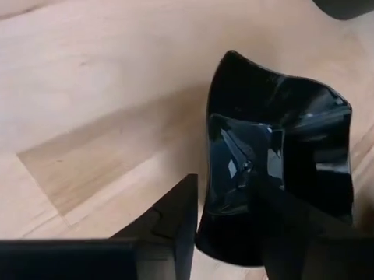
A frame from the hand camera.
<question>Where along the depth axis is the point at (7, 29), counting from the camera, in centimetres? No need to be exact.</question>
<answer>About 11 centimetres</answer>
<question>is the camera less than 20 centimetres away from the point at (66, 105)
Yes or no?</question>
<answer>Yes</answer>
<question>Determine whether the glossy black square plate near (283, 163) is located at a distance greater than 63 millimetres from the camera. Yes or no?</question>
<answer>Yes</answer>
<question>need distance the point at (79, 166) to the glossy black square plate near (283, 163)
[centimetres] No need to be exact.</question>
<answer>About 9 centimetres</answer>
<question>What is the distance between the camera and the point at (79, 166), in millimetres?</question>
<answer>About 113 millimetres</answer>
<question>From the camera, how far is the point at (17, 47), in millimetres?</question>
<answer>About 110 millimetres</answer>
